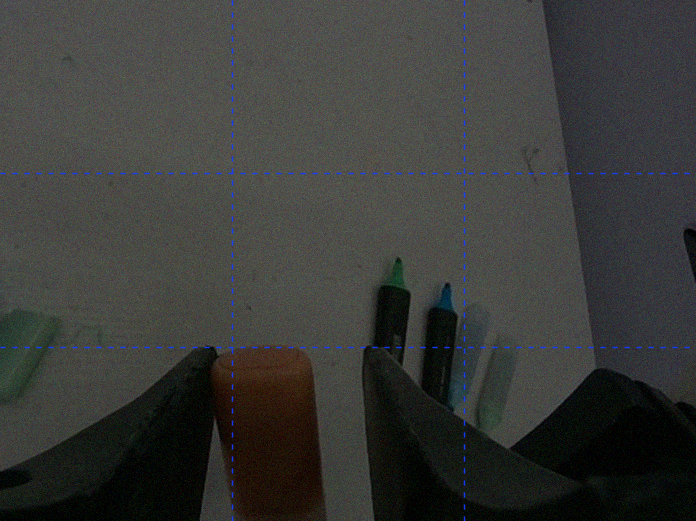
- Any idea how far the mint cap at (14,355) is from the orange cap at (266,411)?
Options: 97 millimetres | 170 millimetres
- 170 millimetres
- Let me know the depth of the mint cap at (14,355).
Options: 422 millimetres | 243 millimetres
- 243 millimetres
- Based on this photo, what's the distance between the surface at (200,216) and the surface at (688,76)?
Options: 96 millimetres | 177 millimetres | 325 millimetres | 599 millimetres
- 599 millimetres
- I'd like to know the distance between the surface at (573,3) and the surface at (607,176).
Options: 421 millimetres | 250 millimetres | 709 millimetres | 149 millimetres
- 250 millimetres
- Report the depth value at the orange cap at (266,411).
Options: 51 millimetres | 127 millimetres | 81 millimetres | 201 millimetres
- 127 millimetres
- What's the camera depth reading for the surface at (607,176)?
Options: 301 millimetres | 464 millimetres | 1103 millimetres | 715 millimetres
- 715 millimetres
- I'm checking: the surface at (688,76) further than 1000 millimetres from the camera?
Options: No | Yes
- No
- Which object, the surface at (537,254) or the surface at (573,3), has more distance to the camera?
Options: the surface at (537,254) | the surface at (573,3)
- the surface at (573,3)
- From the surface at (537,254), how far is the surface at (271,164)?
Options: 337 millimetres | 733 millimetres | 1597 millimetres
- 337 millimetres
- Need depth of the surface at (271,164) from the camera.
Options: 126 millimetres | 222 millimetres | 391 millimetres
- 391 millimetres
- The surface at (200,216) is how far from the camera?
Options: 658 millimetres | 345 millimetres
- 345 millimetres
